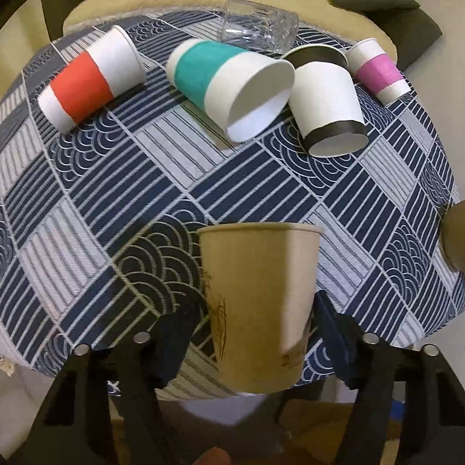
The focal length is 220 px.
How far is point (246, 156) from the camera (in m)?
0.169
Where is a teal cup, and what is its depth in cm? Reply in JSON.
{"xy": [228, 85], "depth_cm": 11.0}
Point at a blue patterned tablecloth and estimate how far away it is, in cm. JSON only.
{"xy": [113, 200], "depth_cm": 13.7}
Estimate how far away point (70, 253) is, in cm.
12.0
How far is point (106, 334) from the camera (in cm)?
11.7
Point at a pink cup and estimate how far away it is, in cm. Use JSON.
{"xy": [378, 70], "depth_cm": 19.0}
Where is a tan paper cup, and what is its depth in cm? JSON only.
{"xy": [258, 307], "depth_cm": 9.1}
